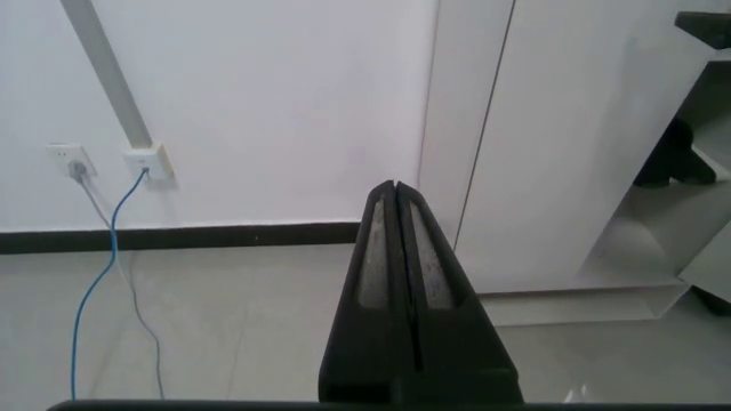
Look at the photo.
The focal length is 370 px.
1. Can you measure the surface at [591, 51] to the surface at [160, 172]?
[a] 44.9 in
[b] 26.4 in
[b] 26.4 in
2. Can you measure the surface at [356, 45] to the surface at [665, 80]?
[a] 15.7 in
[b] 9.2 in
[a] 15.7 in
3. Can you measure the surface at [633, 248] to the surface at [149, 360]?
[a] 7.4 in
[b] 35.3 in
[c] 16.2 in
[b] 35.3 in
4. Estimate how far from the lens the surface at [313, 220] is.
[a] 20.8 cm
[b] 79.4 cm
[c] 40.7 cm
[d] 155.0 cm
[b] 79.4 cm
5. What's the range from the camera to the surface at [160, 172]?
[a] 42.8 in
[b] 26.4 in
[b] 26.4 in
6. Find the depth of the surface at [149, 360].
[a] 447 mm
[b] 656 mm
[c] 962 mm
[b] 656 mm
